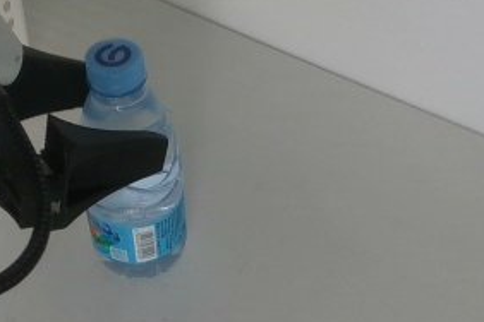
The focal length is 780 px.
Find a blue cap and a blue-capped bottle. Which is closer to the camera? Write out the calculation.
Blue cap: pixel (114, 57), depth ≈ 41.2 cm
Blue-capped bottle: pixel (136, 218), depth ≈ 47.4 cm
Comparison: 41.2 < 47.4
Answer: blue cap
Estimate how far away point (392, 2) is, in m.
0.571
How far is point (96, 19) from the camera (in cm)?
73.2
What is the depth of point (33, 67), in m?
0.419
